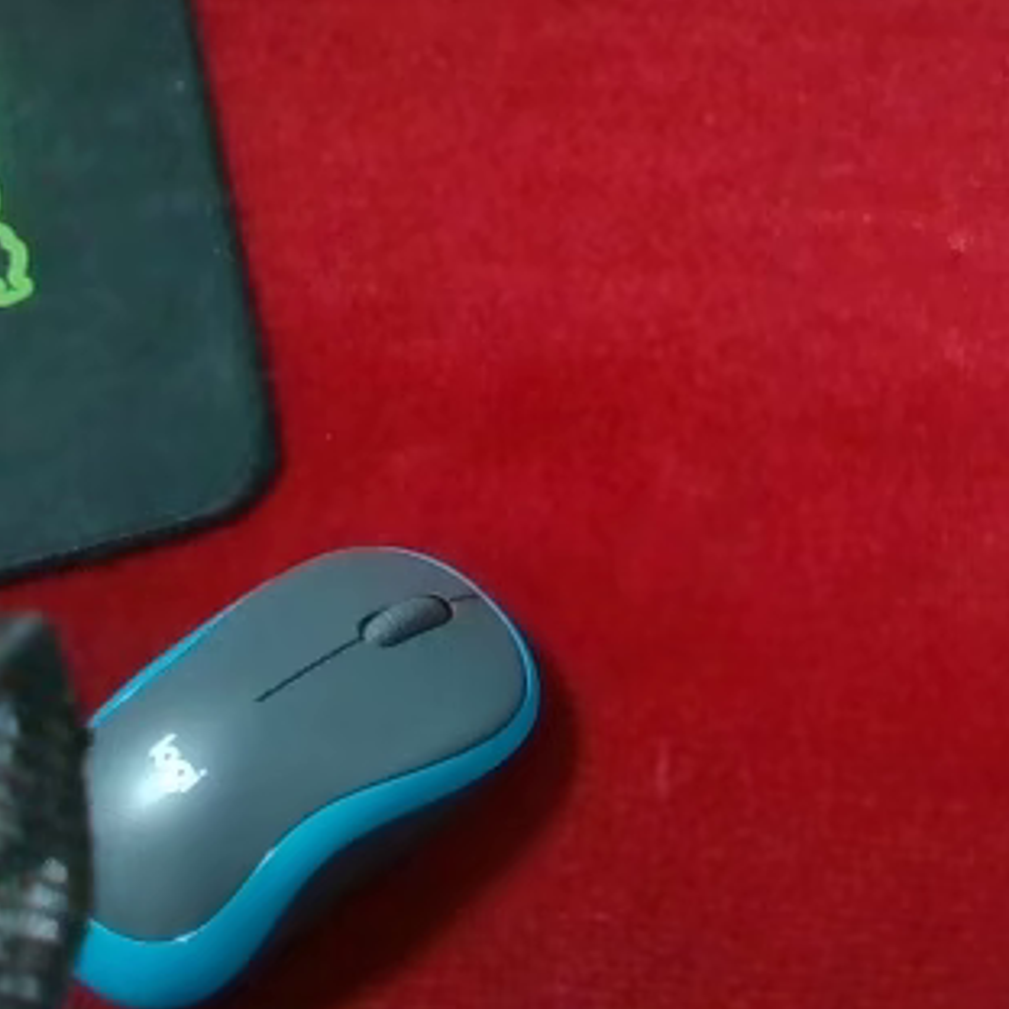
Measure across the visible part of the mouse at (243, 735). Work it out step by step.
True size ≈ 5.0 cm
Opposite edges: (174, 648), (340, 855)
Size in the image = √((340 − 174)² + (855 − 648)²) = 265 px
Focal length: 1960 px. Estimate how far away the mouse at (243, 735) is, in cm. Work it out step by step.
Distance from the camera = focal length × true size / size in the image = 1960 × 5.0 / 265 = 37.0 cm
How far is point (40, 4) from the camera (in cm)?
51.3
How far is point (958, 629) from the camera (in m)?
0.397
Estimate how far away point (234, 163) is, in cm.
48.0
